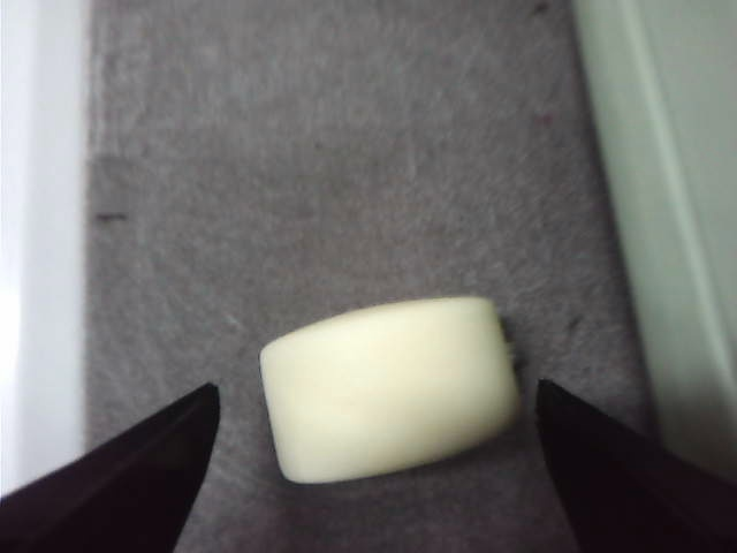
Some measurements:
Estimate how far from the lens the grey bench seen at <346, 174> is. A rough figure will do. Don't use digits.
sixteen centimetres

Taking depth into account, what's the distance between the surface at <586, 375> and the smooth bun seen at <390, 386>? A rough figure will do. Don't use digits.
seven centimetres

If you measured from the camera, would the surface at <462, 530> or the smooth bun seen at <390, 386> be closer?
the smooth bun seen at <390, 386>

